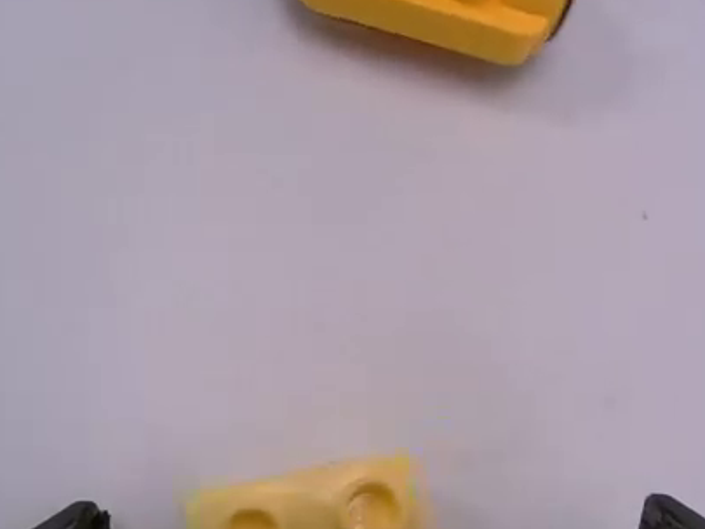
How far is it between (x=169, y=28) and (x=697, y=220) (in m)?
0.120

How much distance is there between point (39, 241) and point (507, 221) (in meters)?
0.088

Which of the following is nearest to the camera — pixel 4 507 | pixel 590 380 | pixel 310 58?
pixel 4 507

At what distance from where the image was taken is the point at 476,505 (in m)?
0.113

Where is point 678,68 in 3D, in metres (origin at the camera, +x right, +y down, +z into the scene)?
(0.079, -0.048, 0.166)

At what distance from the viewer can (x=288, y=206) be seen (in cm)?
13.1

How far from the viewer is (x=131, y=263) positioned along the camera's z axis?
0.121 meters

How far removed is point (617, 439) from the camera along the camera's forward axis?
123mm

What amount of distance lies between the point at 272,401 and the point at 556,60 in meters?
0.103

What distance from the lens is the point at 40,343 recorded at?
0.368 ft

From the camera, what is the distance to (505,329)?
12.8 cm

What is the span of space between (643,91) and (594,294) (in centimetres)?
5.7

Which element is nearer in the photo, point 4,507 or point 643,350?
point 4,507

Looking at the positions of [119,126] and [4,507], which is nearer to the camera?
[4,507]

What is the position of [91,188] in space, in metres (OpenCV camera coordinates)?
(-0.047, -0.014, 0.125)

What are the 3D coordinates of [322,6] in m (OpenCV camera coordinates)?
(-0.006, -0.052, 0.138)

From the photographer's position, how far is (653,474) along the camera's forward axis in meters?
0.121

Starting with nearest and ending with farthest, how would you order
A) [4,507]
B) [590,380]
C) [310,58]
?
[4,507], [590,380], [310,58]

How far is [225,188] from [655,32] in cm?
11.5

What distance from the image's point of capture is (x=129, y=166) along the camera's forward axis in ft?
0.422

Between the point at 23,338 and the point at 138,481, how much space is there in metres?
0.030

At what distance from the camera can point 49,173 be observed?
125mm
